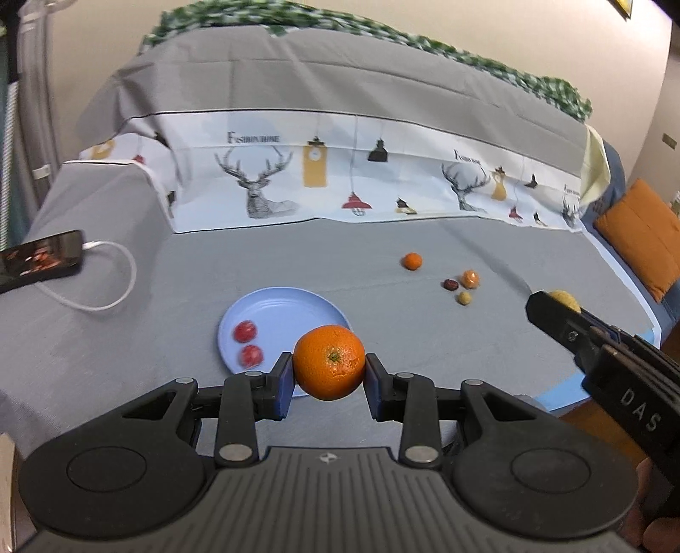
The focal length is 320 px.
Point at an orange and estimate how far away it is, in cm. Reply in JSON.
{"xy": [329, 357], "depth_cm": 12.6}
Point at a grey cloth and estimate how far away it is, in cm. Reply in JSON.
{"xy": [223, 68], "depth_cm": 58.2}
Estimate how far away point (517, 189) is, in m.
0.94
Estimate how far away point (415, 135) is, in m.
0.77
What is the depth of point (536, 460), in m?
0.05
